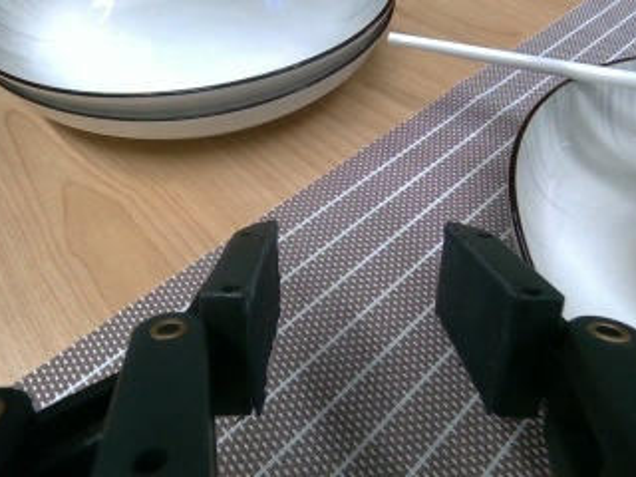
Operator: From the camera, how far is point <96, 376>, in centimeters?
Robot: 12.0
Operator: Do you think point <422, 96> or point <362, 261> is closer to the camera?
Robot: point <362, 261>
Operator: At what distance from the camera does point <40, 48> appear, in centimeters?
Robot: 18.7
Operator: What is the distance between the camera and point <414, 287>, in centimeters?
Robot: 13.8
